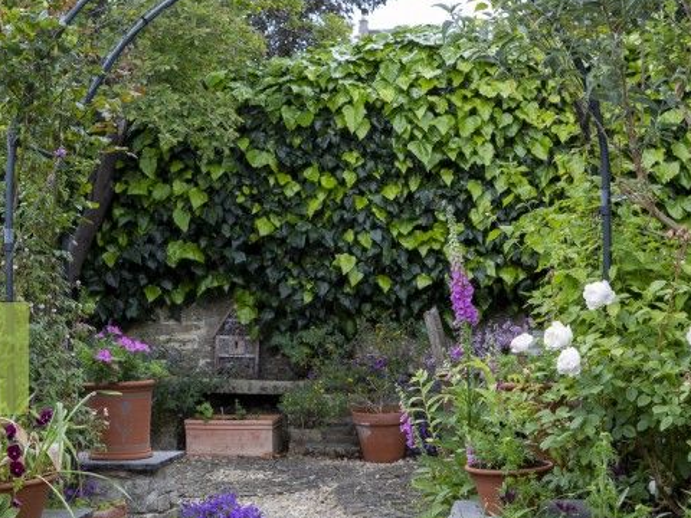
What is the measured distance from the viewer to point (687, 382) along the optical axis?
3.23 metres

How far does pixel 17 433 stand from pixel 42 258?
0.97 metres

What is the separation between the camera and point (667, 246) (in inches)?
169

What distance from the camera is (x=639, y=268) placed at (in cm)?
396

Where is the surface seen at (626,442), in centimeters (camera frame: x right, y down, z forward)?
(84, 55, 350)

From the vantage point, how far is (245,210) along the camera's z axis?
24.2ft

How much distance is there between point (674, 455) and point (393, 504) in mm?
2351

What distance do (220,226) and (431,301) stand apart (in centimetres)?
142

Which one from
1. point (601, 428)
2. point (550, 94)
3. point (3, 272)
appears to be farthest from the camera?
point (550, 94)

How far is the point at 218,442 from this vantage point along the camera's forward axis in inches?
278

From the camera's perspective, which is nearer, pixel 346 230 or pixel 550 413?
pixel 550 413

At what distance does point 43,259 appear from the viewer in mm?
4384

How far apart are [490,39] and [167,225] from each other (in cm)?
384

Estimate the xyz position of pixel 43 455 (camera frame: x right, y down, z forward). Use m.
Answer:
(-0.95, 0.62, 3.59)

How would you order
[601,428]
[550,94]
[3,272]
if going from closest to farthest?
[601,428]
[3,272]
[550,94]

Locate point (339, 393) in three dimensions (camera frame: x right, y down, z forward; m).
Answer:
(-0.04, 0.82, 7.02)

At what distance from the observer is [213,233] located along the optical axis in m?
7.40

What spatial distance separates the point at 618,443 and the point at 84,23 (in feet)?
11.3

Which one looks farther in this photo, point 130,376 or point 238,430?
point 238,430

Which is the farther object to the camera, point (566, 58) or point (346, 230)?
point (346, 230)

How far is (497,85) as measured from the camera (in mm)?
7026

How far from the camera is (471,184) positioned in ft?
23.4

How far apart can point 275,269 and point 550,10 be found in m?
3.91
